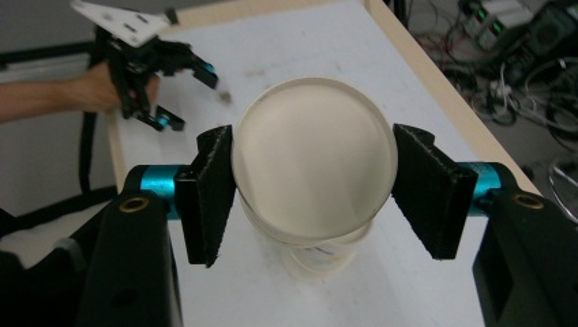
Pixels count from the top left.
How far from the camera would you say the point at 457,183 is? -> About 2.9in from the camera.
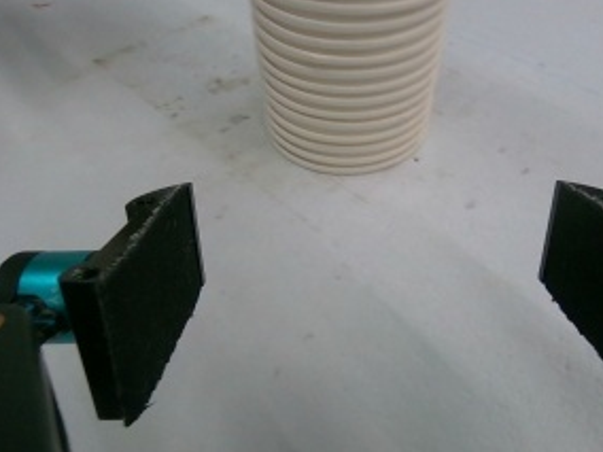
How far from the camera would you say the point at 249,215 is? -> About 6.8in from the camera.
